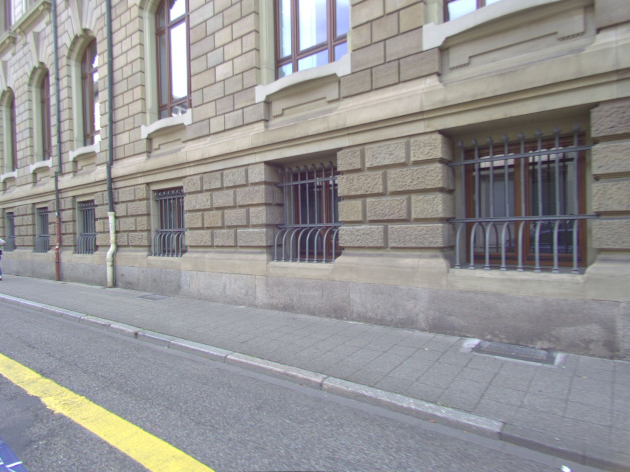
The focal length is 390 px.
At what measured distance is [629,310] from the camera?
4.17m

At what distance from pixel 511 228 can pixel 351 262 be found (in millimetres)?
2221

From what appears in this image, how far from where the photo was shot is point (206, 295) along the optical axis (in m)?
8.15

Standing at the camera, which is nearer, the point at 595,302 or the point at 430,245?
the point at 595,302

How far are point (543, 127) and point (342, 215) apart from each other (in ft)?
9.32

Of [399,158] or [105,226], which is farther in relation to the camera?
[105,226]

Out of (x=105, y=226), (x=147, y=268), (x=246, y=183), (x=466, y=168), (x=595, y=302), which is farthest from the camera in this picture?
(x=105, y=226)

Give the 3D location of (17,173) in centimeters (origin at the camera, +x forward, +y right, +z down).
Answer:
(1518, -1198, -245)

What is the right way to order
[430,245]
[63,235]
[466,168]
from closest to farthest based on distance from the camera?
[430,245] → [466,168] → [63,235]

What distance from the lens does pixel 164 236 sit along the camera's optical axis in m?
9.34

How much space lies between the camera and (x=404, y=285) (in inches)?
219

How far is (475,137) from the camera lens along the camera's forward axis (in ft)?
18.4

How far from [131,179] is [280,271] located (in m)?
5.52

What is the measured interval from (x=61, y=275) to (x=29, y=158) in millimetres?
5274

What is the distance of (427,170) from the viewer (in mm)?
5408

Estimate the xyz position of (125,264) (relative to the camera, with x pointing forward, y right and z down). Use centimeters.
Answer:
(1013, -502, 72)

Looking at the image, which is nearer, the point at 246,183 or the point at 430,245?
the point at 430,245

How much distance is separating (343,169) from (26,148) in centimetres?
1404

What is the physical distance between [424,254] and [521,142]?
1942 mm

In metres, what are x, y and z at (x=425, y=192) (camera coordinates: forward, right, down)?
(5.49, 1.52, -0.58)

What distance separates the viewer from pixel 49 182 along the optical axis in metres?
13.3

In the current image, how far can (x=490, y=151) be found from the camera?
5715 mm

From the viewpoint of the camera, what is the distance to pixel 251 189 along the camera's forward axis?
7.38m
